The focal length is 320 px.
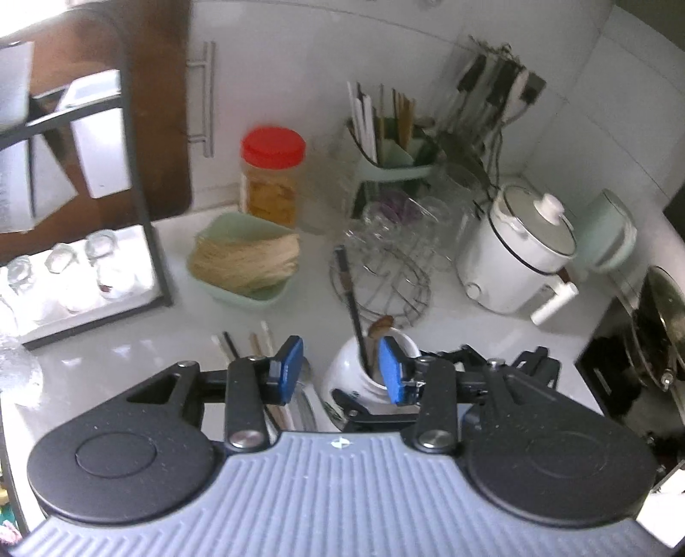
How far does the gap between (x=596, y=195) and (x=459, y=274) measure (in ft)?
2.291

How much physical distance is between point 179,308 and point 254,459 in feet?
1.339

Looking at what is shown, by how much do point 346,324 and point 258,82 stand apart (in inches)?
14.64

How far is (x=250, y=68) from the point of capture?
0.363 meters

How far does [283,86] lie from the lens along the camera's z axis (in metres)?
0.411

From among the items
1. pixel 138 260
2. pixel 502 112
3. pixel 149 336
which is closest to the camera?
pixel 149 336

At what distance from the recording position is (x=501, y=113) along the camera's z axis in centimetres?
50.9

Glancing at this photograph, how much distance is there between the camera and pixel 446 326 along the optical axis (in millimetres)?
506

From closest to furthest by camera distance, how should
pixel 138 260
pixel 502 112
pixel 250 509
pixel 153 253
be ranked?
pixel 250 509
pixel 153 253
pixel 138 260
pixel 502 112

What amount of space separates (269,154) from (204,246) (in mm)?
151

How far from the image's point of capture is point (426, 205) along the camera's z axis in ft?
1.564

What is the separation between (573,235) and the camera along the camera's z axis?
47.4 centimetres

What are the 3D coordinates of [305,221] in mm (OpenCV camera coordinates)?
(-62, -84, 549)

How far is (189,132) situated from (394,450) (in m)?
0.420

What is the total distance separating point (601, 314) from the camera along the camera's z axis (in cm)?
66.1

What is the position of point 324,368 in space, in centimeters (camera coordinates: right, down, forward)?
(-2.3, 12.9, 41.0)

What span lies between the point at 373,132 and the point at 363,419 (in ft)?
1.243

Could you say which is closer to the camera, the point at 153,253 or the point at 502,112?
the point at 153,253

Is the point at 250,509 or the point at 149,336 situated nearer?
the point at 250,509

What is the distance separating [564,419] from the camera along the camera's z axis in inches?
2.22

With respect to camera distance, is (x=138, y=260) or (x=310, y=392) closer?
(x=310, y=392)

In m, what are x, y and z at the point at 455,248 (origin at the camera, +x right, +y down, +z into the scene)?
(0.235, -0.044, 0.637)

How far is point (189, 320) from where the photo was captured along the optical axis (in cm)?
39.8
